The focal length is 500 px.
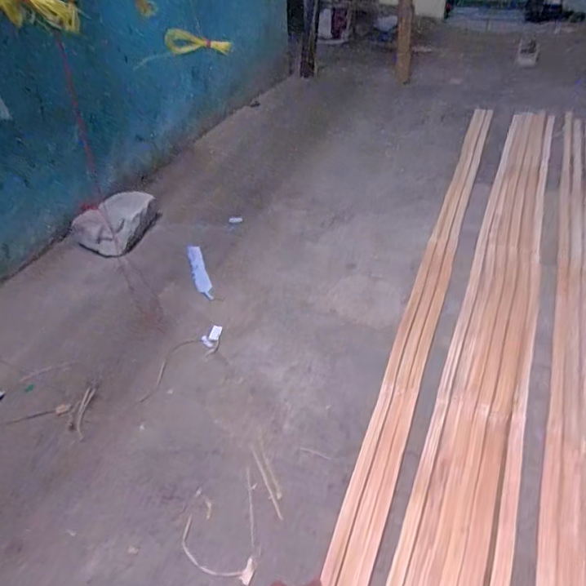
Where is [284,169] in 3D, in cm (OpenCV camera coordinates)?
(-2.6, -37.3, 150.3)

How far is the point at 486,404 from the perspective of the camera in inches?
31.66

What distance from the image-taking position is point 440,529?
2.148ft

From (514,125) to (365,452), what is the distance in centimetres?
134.1

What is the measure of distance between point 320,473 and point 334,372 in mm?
197

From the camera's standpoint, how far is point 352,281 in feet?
3.52

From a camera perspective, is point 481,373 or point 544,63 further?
point 544,63

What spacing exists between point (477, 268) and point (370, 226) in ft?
0.93

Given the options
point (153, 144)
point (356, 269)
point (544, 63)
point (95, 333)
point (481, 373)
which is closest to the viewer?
point (481, 373)

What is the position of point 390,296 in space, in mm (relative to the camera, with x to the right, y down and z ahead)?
(200, 8, 1020)

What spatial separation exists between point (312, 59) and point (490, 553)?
2.06m

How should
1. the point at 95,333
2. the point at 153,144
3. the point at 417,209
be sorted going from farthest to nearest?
the point at 153,144, the point at 417,209, the point at 95,333

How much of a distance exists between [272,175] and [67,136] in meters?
0.56

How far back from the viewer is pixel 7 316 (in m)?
1.03

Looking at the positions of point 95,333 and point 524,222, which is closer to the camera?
point 95,333

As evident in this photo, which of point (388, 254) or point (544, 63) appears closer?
point (388, 254)

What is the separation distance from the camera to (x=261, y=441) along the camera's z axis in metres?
0.78

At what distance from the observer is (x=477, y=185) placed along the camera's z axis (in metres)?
1.37

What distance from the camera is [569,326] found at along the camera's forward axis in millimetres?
921

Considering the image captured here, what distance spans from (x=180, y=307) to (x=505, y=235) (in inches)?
30.14

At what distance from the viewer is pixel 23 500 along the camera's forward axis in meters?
0.73

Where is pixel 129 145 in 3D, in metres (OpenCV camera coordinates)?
(-0.445, -0.401, 1.354)

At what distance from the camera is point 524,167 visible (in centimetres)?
141.9
